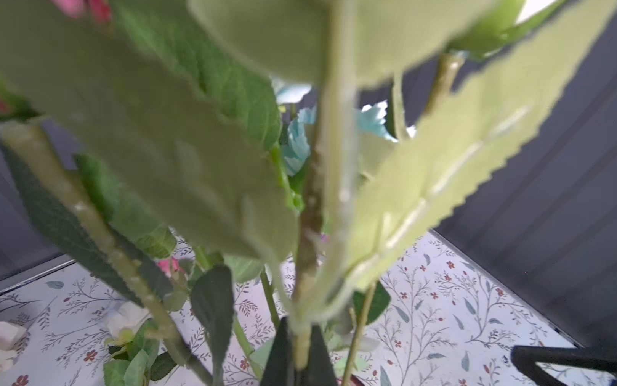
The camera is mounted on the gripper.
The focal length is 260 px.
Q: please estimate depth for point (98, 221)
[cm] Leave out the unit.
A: 7
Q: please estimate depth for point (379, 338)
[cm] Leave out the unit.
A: 44
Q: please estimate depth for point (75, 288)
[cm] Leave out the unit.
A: 41
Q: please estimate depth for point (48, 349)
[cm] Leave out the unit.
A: 35
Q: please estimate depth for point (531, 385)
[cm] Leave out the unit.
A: 43
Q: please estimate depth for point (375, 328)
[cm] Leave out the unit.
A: 45
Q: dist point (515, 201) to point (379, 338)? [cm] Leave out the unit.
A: 37
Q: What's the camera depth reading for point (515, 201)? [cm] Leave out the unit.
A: 53
